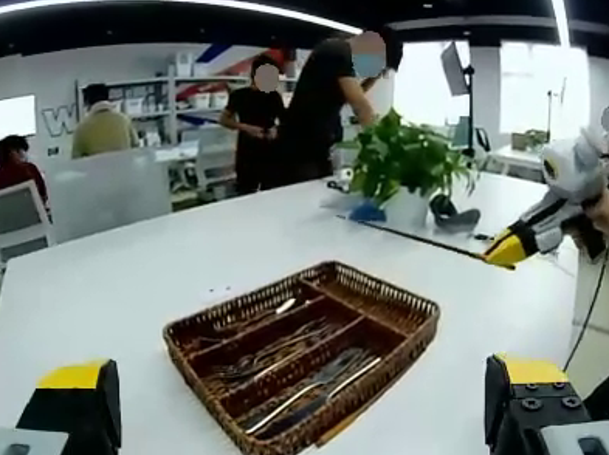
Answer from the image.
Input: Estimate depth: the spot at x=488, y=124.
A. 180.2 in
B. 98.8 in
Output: A.
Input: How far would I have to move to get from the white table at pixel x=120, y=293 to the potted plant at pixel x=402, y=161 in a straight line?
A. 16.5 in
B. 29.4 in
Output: B.
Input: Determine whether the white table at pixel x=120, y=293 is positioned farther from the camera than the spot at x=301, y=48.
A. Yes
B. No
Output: B.
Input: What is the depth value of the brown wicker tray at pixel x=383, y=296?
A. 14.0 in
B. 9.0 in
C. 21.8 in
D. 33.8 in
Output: C.
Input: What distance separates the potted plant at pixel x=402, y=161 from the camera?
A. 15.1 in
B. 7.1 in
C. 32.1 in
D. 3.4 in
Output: C.
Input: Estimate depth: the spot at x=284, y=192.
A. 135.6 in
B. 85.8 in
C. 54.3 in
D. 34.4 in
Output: C.
